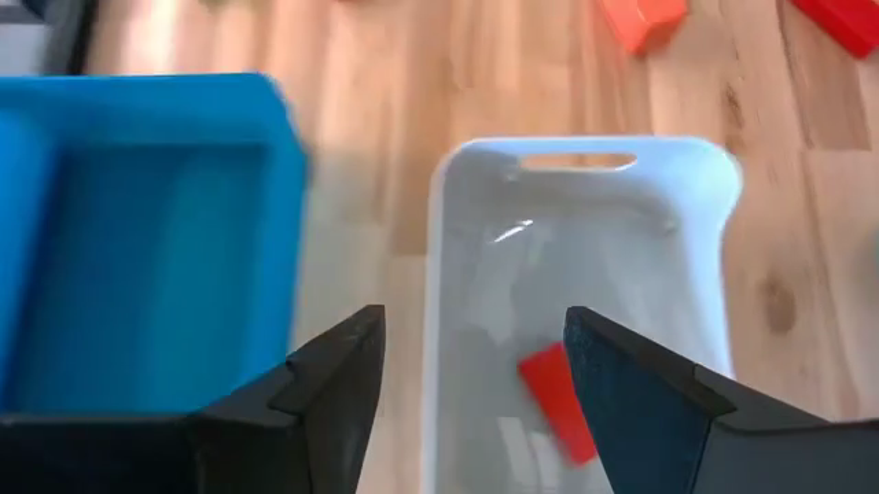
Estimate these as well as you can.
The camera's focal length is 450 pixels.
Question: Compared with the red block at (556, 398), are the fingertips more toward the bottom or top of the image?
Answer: top

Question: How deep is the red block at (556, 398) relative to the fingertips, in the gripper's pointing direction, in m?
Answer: 0.106

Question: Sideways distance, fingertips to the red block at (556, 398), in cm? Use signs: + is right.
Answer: 5.2

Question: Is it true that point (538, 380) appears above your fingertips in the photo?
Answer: no

